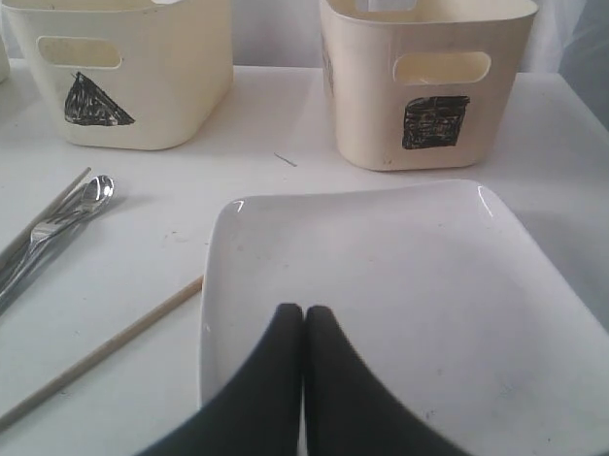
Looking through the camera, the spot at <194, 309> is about 0.34 m away.
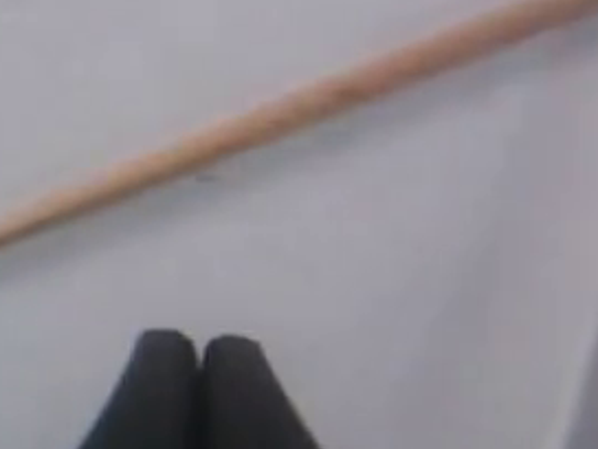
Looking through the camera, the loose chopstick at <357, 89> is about 0.23 m away.
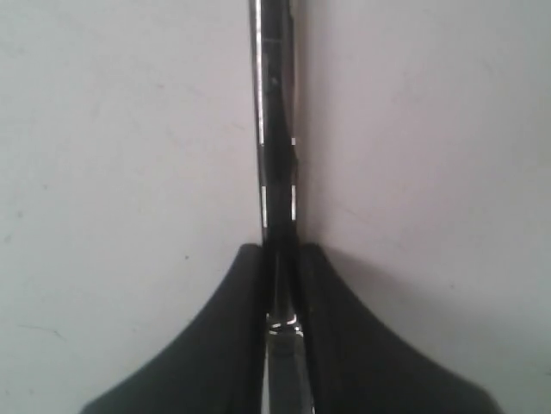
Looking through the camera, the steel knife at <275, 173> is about 0.11 m away.
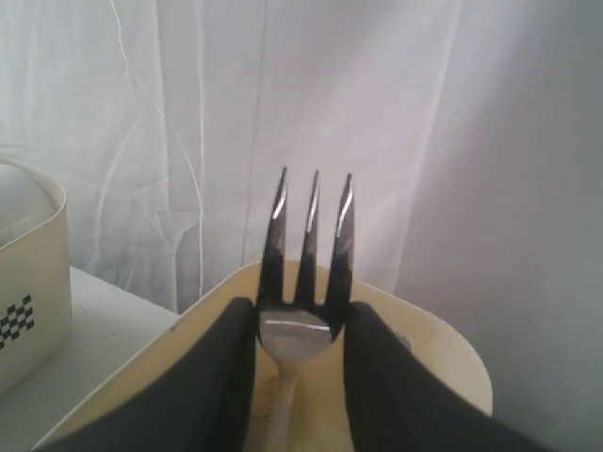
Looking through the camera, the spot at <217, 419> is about 0.08 m away.
